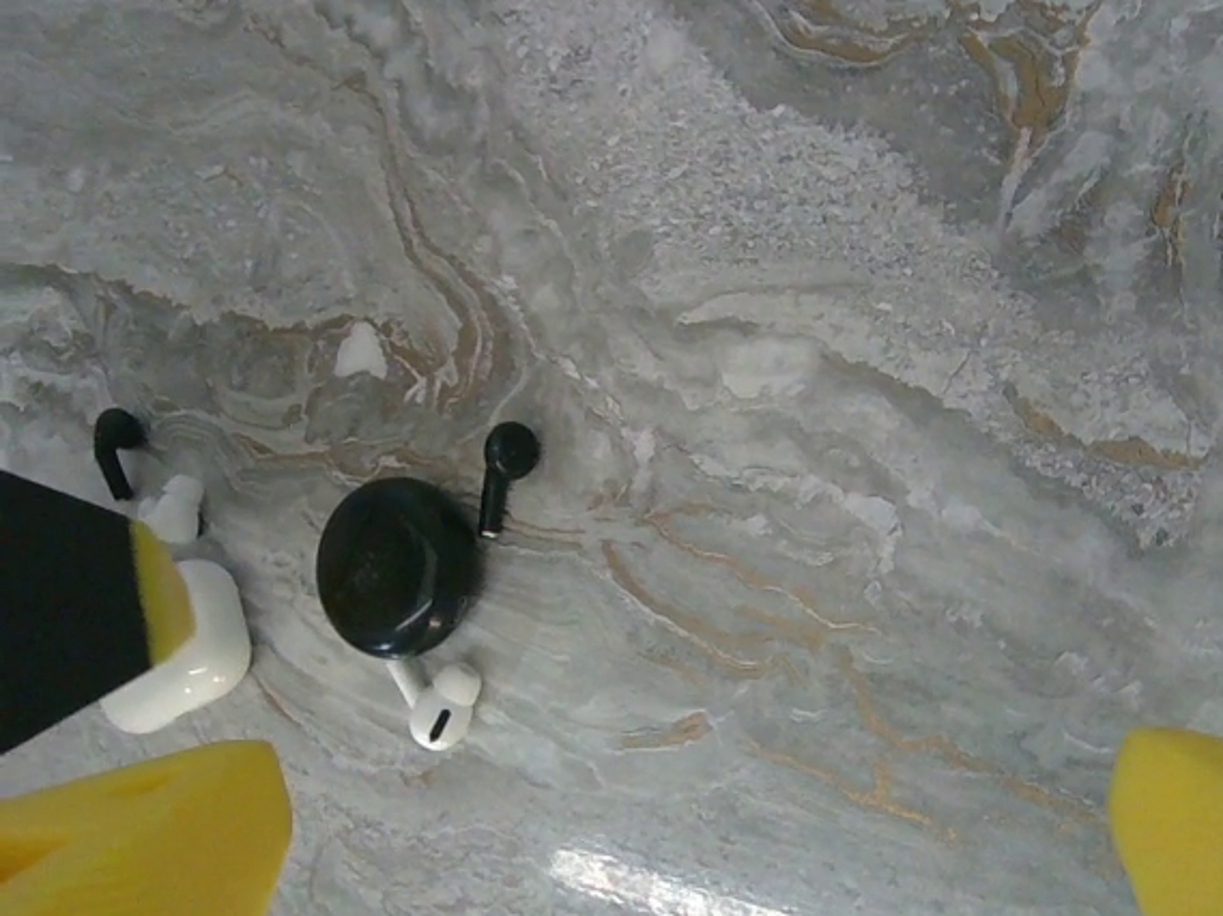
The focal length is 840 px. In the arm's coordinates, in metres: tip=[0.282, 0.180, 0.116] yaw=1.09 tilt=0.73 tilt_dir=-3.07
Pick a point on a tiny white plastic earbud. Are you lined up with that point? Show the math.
Tiny white plastic earbud: pixel (441, 704)
Where the gripper would land if lowered vertically: (895, 678)
Gap right in the image ≈ -0.117 m
Gap up in the image ≈ -0.010 m
Image right, in the arm's axes = (cos(yaw), sin(yaw)) = (cos(1.09), sin(1.09)) = (0.462, 0.887)
Image up, in the arm's axes = (-sin(yaw), cos(yaw)) = (-0.887, 0.462)
Move = gap right × image right + gap up × image up = -0.117 × (0.462, 0.887) + (-0.010) × (-0.887, 0.462) = (-0.045, -0.108) m
Target = tip + move = (0.282, 0.180) + (-0.045, -0.108) = (0.237, 0.072) m
Length of the move = √((-0.045)² + (-0.108)²) = 0.117 m
Lined up (within 0.02 m)? 0.117 ≥ 0.02, so no
